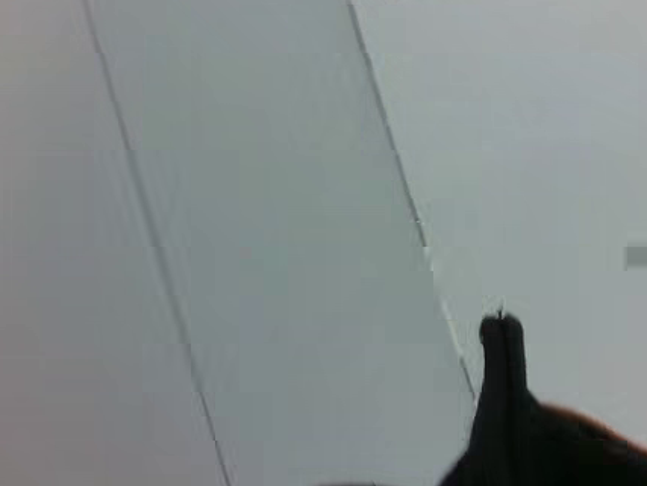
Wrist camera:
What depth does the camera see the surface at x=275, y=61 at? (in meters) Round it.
0.83
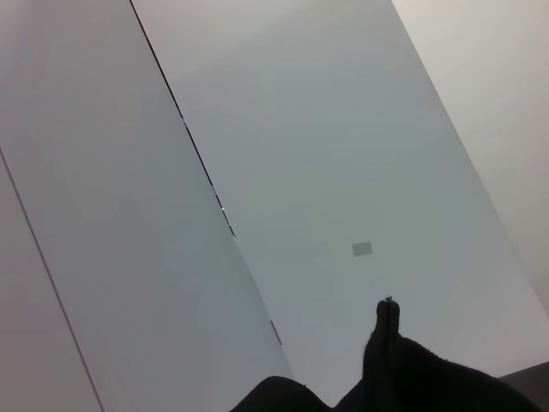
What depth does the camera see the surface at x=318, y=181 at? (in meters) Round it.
0.87
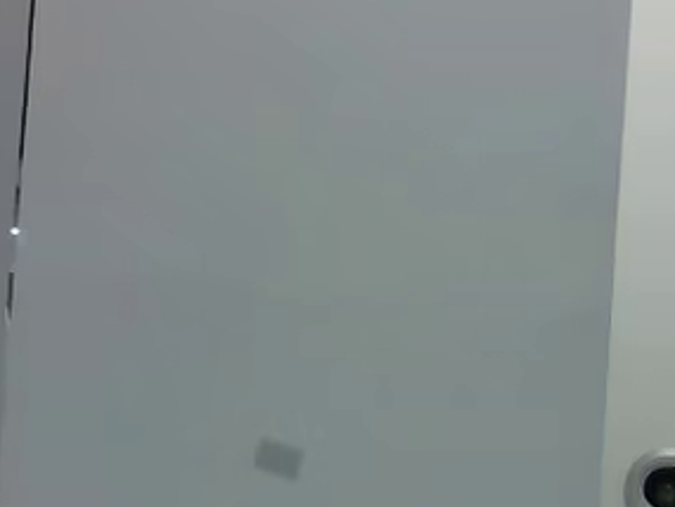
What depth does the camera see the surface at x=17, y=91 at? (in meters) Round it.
1.00
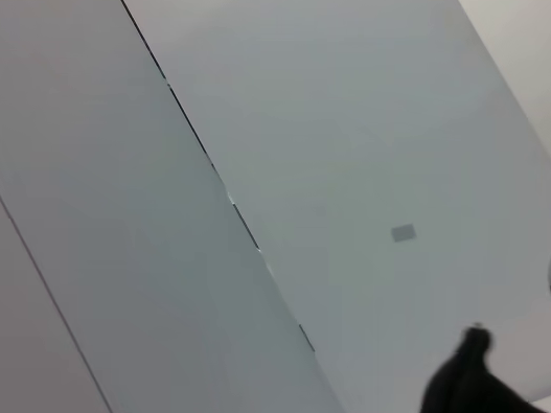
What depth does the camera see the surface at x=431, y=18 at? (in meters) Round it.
0.83
